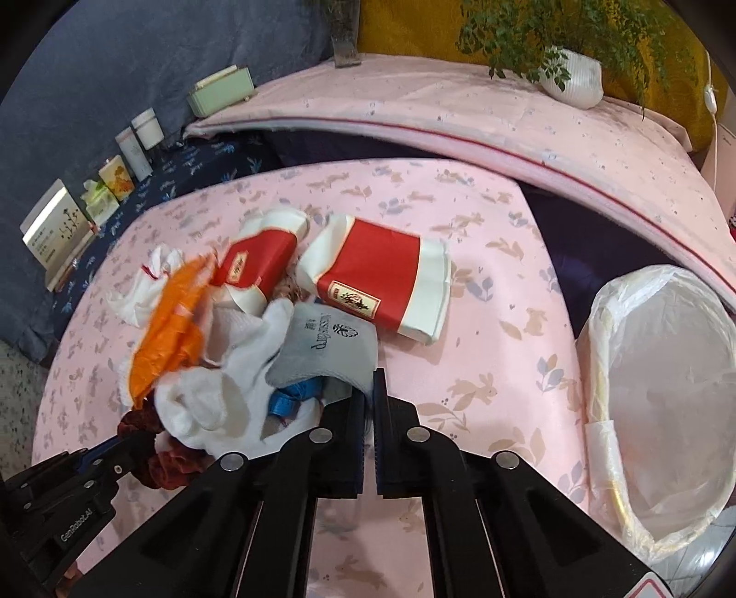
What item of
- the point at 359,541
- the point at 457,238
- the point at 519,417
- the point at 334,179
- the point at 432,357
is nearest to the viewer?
the point at 359,541

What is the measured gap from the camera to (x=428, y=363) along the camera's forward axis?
173mm

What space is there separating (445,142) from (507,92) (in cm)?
31.4

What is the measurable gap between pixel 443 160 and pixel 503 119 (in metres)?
0.12

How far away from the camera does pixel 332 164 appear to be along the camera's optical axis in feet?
1.10

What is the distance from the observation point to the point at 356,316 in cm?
15.5

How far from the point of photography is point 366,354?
0.13m

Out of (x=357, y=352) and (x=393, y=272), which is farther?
(x=393, y=272)

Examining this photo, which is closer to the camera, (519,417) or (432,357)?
(519,417)

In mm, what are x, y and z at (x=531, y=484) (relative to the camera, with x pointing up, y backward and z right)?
(-45, -54, 42)

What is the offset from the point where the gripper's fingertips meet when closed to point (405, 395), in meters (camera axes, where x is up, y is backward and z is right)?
(-0.014, -0.034, 0.020)

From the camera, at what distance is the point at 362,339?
0.14 metres

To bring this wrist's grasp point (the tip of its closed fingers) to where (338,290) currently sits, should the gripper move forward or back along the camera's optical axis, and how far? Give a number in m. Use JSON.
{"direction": "forward", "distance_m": 0.023}

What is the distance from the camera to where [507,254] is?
21.2 centimetres

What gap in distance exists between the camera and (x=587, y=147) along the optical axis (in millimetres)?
257

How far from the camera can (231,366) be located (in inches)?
5.92

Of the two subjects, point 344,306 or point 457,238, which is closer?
point 344,306

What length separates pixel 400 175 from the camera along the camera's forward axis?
299mm

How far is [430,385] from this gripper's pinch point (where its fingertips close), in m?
0.05

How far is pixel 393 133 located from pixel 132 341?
0.40 metres

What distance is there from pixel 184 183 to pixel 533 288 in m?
0.67

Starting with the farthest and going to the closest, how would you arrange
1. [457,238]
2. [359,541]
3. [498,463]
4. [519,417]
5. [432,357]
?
1. [457,238]
2. [432,357]
3. [519,417]
4. [359,541]
5. [498,463]

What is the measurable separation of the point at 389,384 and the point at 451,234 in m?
0.14

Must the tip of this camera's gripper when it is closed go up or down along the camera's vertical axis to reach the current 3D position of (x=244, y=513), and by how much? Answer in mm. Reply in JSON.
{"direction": "down", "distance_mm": 16}

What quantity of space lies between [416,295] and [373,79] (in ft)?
2.12

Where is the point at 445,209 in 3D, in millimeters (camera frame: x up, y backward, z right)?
(95, -254, 71)

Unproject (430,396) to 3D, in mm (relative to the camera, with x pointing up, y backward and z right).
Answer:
(-51, -160, 36)
